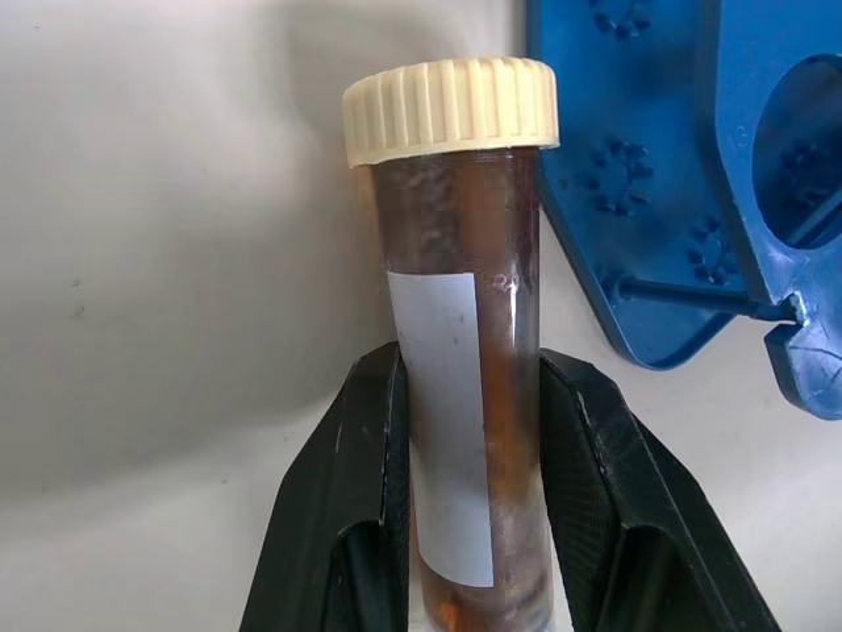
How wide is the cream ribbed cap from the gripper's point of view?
approximately 1.2 cm
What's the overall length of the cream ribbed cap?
approximately 3.2 cm
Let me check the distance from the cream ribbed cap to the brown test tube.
approximately 4.2 cm
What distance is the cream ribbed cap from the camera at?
approximately 7.1 cm
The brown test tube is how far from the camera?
approximately 8.2 cm
